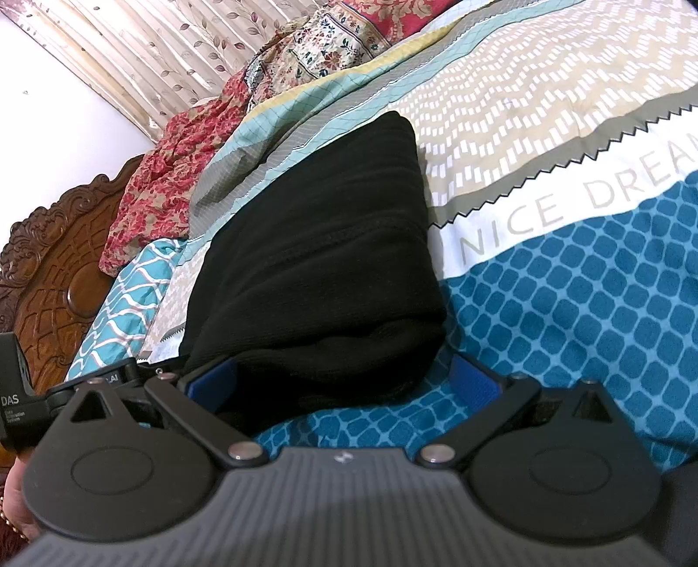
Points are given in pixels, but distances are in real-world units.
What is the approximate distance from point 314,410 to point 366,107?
41.4 centimetres

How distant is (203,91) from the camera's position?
131.5 centimetres

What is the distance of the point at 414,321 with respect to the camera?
12.4 centimetres

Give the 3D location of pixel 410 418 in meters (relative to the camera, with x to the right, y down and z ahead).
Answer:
(0.025, 0.054, 0.118)

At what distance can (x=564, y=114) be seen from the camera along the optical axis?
14.3 cm

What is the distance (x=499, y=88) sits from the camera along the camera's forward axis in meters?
0.209

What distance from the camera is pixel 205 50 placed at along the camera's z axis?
113.2 centimetres

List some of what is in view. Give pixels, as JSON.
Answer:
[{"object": "carved wooden headboard", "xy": [48, 257]}]

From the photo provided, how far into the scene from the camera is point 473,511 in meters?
0.039

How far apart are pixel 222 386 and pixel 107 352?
86.0 centimetres

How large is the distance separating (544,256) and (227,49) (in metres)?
1.590

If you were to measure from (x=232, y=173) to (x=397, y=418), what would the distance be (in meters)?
0.774

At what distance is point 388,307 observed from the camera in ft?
0.412

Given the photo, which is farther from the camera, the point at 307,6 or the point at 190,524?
the point at 307,6

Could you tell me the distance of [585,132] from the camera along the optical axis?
0.125 m

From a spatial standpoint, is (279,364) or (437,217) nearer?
(279,364)

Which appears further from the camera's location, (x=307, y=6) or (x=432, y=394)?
(x=307, y=6)

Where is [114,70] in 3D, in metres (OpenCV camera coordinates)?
(-1.289, -1.170, 1.158)
